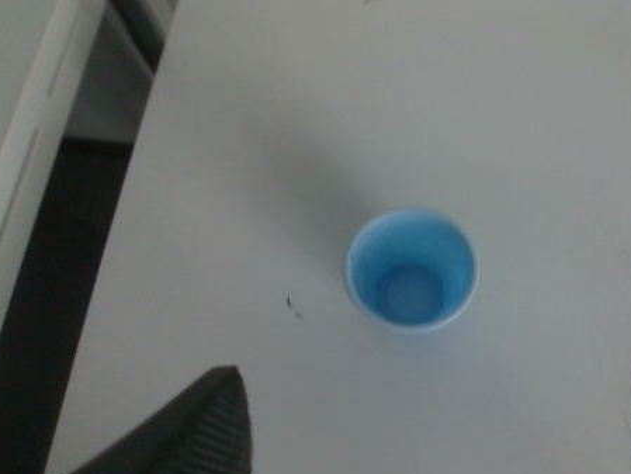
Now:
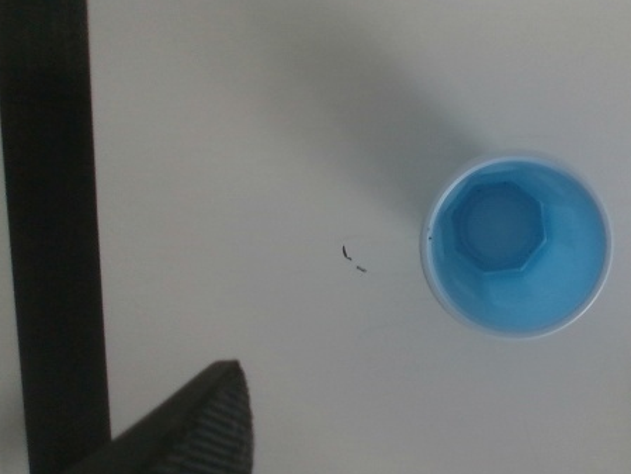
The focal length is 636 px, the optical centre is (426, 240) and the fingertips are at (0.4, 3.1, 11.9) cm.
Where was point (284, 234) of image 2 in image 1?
[244, 283]
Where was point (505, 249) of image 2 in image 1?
[412, 312]
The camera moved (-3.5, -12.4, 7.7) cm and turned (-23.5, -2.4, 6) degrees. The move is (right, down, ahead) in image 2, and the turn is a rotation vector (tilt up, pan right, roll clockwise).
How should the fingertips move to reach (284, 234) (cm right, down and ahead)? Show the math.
In image 1: (244, 283)
Lens distortion: small
With the camera's turn undone = (244, 283) rotated by (23.5, 2.4, -6) degrees = (256, 34)
Shift in y = 34 - 234 = -200 px
Pixels from centre = 34 - 240 = -206 px
Depth = (focal length * move down - pixels from centre * move ahead) / shift = (636 * (-12.4) - (-206) * 7.7) / (-200) = (-7886.4 - (-1586.2)) / (-200) = -6300.2 / (-200) = 31.5 cm
Right of the camera = (x - centre x) * depth / focal length = (284 - 426) * 31.5 / 636 = -7.0 cm
Down from the camera = (y - centre y) * depth / focal length = (234 - 240) * 31.5 / 636 = -0.3 cm
From the fingertips = (right, down, depth) - fingertips = (-7.0, -0.3, 31.5) - (0.4, 3.1, 11.9) = (-7.4, -3.4, 19.6) cm
Between the fingers? no
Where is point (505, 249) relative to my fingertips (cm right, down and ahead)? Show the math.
In image 1: (412, 312)
Lens distortion: small
With the camera's turn undone = (412, 312) rotated by (23.5, 2.4, -6) degrees = (433, 45)
Shift in y = 45 - 249 = -204 px
Pixels from centre = 45 - 240 = -195 px
Depth = (focal length * move down - pixels from centre * move ahead) / shift = (636 * (-12.4) - (-195) * 7.7) / (-204) = (-7886.4 - (-1501.5)) / (-204) = -6384.9 / (-204) = 31.3 cm
Right of the camera = (x - centre x) * depth / focal length = (505 - 426) * 31.3 / 636 = 3.9 cm
Down from the camera = (y - centre y) * depth / focal length = (249 - 240) * 31.3 / 636 = 0.4 cm
From the fingertips = (right, down, depth) - fingertips = (3.9, 0.4, 31.3) - (0.4, 3.1, 11.9) = (3.5, -2.7, 19.4) cm
Between the fingers? no
